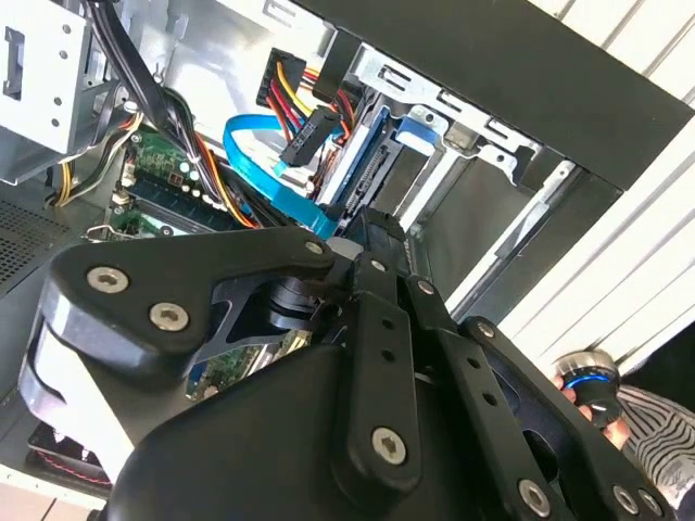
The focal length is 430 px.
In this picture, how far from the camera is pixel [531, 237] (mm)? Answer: 189mm from the camera.
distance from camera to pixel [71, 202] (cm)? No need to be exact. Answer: Around 38cm.
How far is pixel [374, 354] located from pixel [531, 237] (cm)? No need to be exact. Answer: Roughly 13cm.
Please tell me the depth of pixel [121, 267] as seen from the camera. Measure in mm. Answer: The camera is 78mm from pixel [121, 267].
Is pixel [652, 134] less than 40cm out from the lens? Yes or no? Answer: Yes
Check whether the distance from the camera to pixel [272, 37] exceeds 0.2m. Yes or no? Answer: Yes
